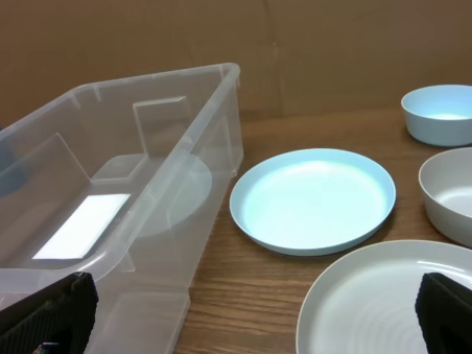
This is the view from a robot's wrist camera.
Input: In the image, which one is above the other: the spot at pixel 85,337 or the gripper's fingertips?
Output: the gripper's fingertips
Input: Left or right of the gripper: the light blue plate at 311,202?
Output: right
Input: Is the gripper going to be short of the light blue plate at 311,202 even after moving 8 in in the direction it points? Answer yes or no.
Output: yes
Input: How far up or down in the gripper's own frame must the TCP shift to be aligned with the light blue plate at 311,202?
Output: 5.2 in down
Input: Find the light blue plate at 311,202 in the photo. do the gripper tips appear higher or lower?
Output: lower
